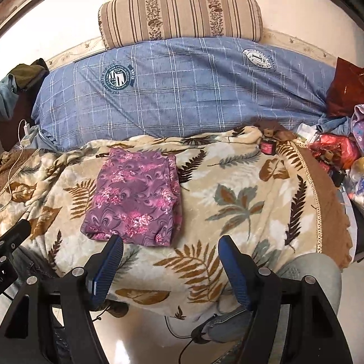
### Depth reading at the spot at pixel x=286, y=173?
approximately 15.6 inches

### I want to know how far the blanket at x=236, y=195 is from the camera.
approximately 15.8 inches

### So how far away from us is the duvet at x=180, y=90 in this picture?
approximately 23.1 inches

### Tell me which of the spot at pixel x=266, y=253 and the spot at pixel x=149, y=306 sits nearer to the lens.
the spot at pixel x=266, y=253

